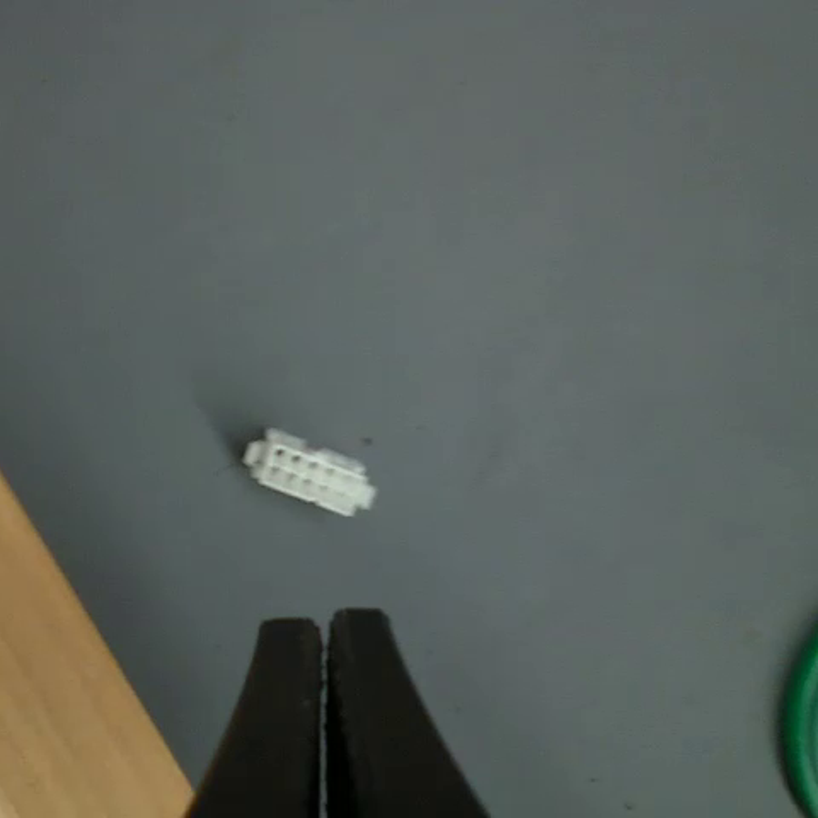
Question: Measure the width of the white terminal from the image. Reply in plain English.
Answer: It's about 0.013 m across.

Question: How long would the white terminal be if I held it up to a ruler? Reply in plain English.
Answer: around 0.033 m

